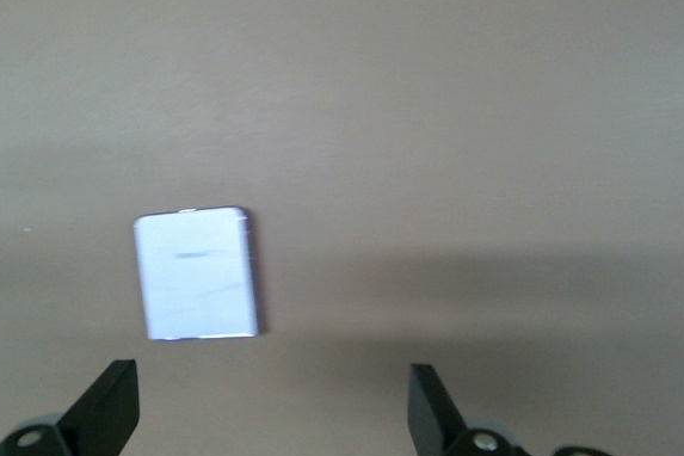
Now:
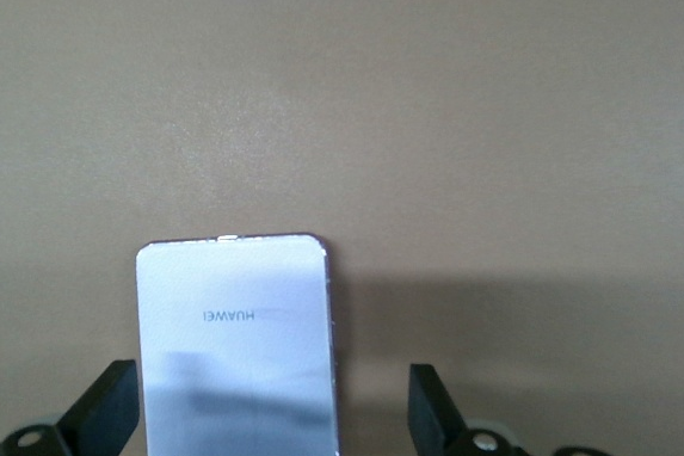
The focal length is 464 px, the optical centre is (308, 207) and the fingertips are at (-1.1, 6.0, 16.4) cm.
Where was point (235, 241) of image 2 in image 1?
[193, 213]
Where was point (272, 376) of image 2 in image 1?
[215, 289]
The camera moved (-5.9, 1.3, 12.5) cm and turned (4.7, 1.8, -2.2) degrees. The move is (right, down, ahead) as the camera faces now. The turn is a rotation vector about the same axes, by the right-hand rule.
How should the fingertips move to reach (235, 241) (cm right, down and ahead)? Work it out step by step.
Same point in image 1: (193, 213)
Lens distortion: small
Corrected for the turn = (193, 213) rotated by (-4.7, -1.8, 2.2) degrees = (176, 247)
Shift in x = 176 - 235 = -59 px
Pixels from centre = 176 - 308 = -132 px
Depth = (focal length * move right - pixels from centre * move ahead) / shift = (464 * (-5.9) - (-132) * 12.5) / (-59) = (-2737.6 - (-1650)) / (-59) = -1087.6 / (-59) = 18.4 cm
Right of the camera = (x - centre x) * depth / focal length = (235 - 308) * 18.4 / 464 = -2.9 cm
Down from the camera = (y - centre y) * depth / focal length = (241 - 207) * 18.4 / 464 = 1.3 cm
From the fingertips = (right, down, depth) - fingertips = (-2.9, 1.3, 18.4) - (-1.1, 6.0, 16.4) = (-1.8, -4.7, 2.0) cm
Between the fingers? no
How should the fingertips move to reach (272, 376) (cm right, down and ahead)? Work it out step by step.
Same point in image 1: (215, 289)
Lens distortion: small
Corrected for the turn = (215, 289) rotated by (-4.7, -1.8, 2.2) degrees = (194, 326)
Shift in x = 194 - 272 = -78 px
Pixels from centre = 194 - 308 = -114 px
Depth = (focal length * move right - pixels from centre * move ahead) / shift = (464 * (-5.9) - (-114) * 12.5) / (-78) = (-2737.6 - (-1425)) / (-78) = -1312.6 / (-78) = 16.8 cm
Right of the camera = (x - centre x) * depth / focal length = (272 - 308) * 16.8 / 464 = -1.3 cm
Down from the camera = (y - centre y) * depth / focal length = (376 - 207) * 16.8 / 464 = 6.1 cm
From the fingertips = (right, down, depth) - fingertips = (-1.3, 6.1, 16.8) - (-1.1, 6.0, 16.4) = (-0.2, 0.1, 0.4) cm
Between the fingers? yes
